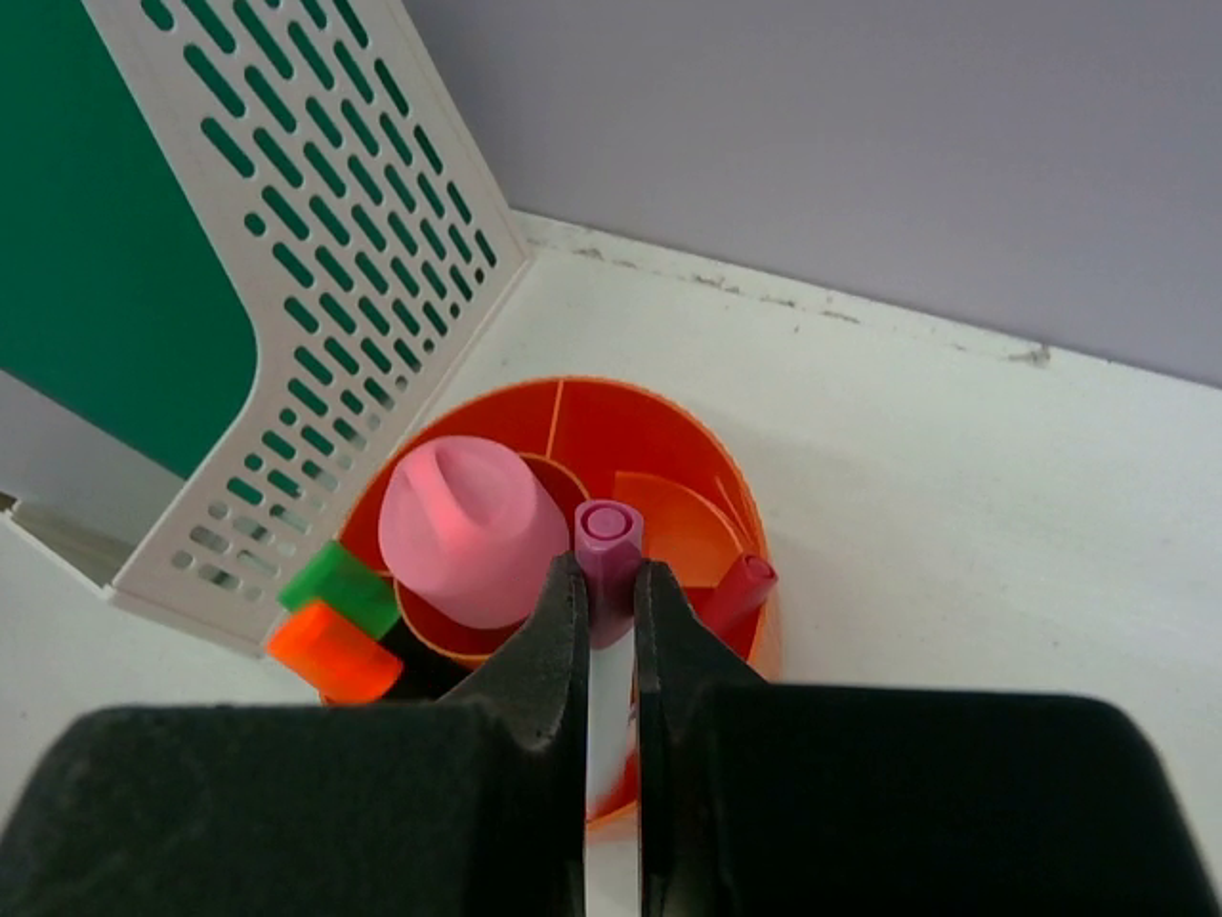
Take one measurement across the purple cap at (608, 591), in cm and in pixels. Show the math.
Actual size ≈ 2.6 cm
Opposite edges: (608, 501), (608, 644)
Size in the image = 644 − 501 = 143 px
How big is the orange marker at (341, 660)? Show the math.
Actual size ≈ 3.5 cm
Opposite edges: (288, 621), (383, 692)
Size in the image = √((383 − 288)² + (692 − 621)²) = 119 px
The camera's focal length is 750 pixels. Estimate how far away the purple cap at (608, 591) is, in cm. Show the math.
Depth = focal length × actual size / size in the image = 750 × 2.6 / 143 = 13.6 cm
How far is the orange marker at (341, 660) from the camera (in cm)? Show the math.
Depth = focal length × actual size / size in the image = 750 × 3.5 / 119 = 22.1 cm
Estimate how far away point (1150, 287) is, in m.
0.272
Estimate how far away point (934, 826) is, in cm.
3.1
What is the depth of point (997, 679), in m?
0.269
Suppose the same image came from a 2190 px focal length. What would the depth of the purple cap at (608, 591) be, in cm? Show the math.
Depth = focal length × actual size / size in the image = 2190 × 2.6 / 143 = 39.8 cm
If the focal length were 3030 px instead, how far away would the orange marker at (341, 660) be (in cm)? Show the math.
Depth = focal length × actual size / size in the image = 3030 × 3.5 / 119 = 89.1 cm
